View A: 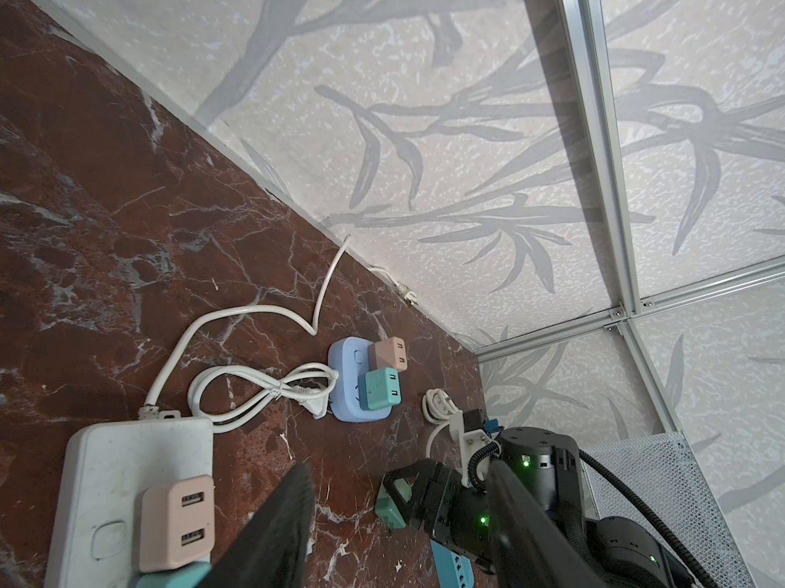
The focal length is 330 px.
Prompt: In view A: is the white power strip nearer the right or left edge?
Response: left

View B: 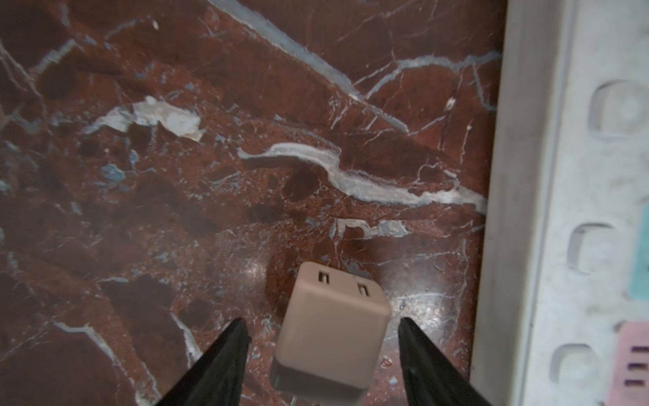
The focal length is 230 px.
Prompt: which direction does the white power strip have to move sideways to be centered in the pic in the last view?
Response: left

